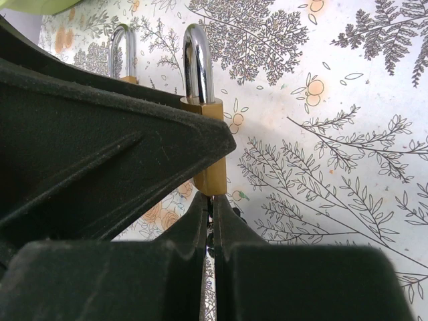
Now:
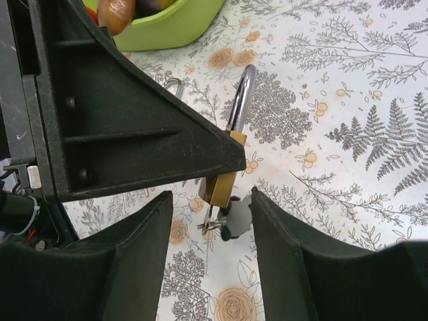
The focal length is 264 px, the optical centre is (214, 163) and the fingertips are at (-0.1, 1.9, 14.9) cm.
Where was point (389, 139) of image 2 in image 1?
out of view
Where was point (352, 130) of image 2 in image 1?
[379, 17]
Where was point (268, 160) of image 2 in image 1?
[255, 107]
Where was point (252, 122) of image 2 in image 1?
[223, 55]
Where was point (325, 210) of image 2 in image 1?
[352, 170]
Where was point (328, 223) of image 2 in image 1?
[360, 190]
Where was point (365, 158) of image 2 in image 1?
[410, 63]
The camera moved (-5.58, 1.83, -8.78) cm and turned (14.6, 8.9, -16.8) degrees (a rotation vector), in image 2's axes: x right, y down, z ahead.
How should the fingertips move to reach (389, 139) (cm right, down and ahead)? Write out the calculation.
Match in image 1: out of view, so can't triangulate
Estimated depth ≈ 23.7 cm
Right of the camera ≈ 16.0 cm
Down from the camera ≈ -2.2 cm
From the fingertips = (right, down, depth) - fingertips = (16.0, -2.2, 23.7) - (-0.1, 1.9, 14.9) = (16.1, -4.1, 8.8) cm
If I closed now, would that point be between the fingertips? no
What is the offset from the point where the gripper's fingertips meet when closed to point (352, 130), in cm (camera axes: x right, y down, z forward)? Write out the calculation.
Match in image 1: (379, 17)
Lens distortion: small
Corrected for the turn = (379, 17) rotated by (-14.6, -8.9, 16.8) degrees = (337, 141)
Disparity in x = 337 - 352 = -15 px
Pixels from centre = 337 - 214 = 123 px
Depth = (focal length · move right - pixels from centre · move ahead) / disparity = (264 · (-5.58) - 123 · (-8.78)) / (-15) = (-1473.12 - (-1079.94)) / (-15) = -393.18 / (-15) = 26.2 cm
Right of the camera ≈ 13.9 cm
Down from the camera ≈ -3.3 cm
From the fingertips = (right, down, depth) - fingertips = (13.9, -3.3, 26.2) - (-0.1, 1.9, 14.9) = (14.0, -5.2, 11.3) cm
If I closed now, would that point be between the fingertips? no
